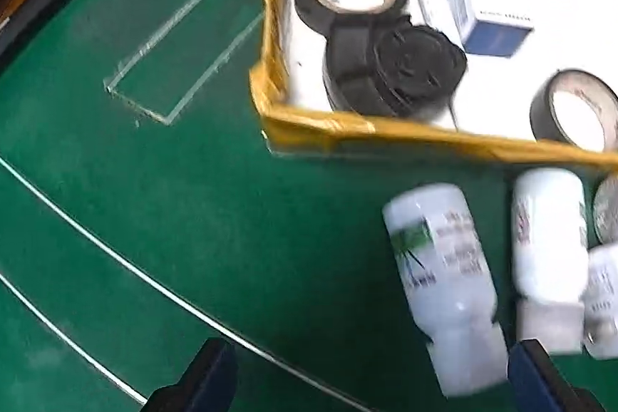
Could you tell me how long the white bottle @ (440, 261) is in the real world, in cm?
about 8.0 centimeters
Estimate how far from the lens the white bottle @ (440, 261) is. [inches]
about 6.3 inches
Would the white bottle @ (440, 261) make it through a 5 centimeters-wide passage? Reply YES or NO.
YES
